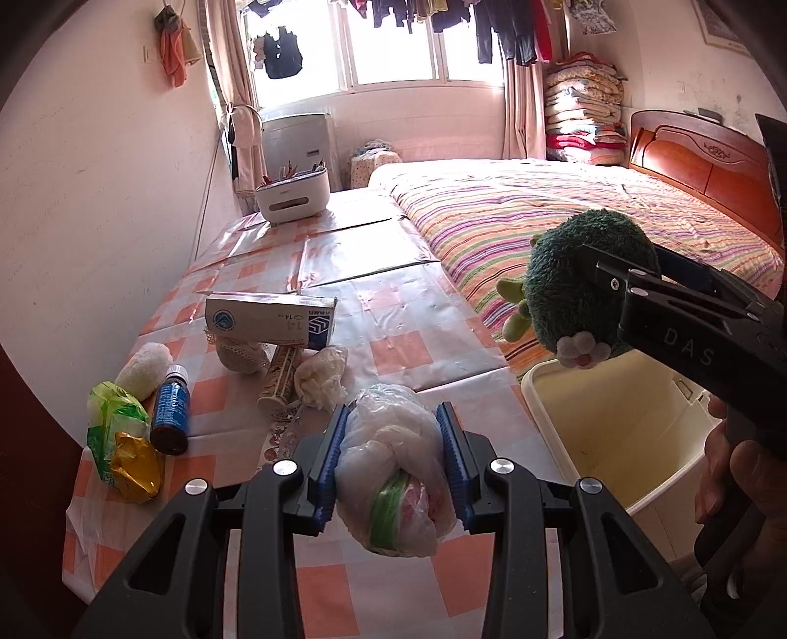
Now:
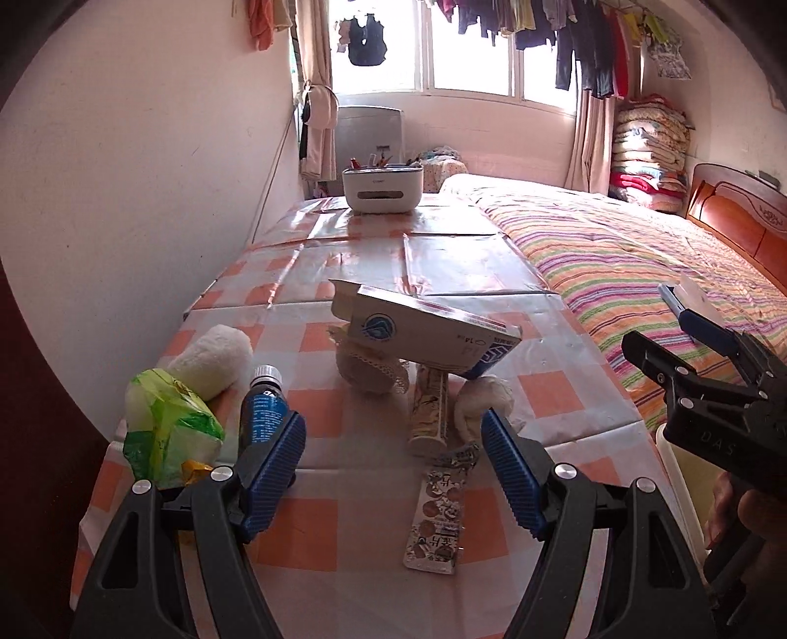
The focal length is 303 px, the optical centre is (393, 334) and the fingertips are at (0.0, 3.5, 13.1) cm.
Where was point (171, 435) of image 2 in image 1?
[111, 421]
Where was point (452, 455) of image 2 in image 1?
[286, 411]
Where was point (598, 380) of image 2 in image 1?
[458, 334]
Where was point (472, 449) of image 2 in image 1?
[301, 405]
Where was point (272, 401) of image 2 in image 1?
[172, 388]
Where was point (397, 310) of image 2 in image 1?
[232, 305]
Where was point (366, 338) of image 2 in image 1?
[220, 330]
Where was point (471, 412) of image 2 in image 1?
[301, 374]
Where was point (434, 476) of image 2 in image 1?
[278, 429]
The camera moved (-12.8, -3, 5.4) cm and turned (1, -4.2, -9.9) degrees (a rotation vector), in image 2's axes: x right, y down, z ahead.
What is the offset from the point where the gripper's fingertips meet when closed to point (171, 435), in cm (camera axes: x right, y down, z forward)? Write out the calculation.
Same point in image 1: (111, 421)
Lens distortion: too large to triangulate
Depth ≈ 16.7 cm
Right of the camera ≈ -16.2 cm
Down from the camera ≈ 7.4 cm
Offset = (right, down, depth) − fingertips = (-16.2, 7.4, 16.7) − (0.0, 3.5, 13.1) = (-16.2, 3.9, 3.6) cm
Would the fingertips close on that exact spot? no
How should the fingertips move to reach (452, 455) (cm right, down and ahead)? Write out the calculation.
Same point in image 1: (286, 411)
Lens distortion: too large to triangulate
Depth ≈ 20.2 cm
Right of the camera ≈ 4.2 cm
Down from the camera ≈ 8.7 cm
Offset = (right, down, depth) − fingertips = (4.2, 8.7, 20.2) − (0.0, 3.5, 13.1) = (4.2, 5.2, 7.1) cm
Would the fingertips close on that exact spot? no
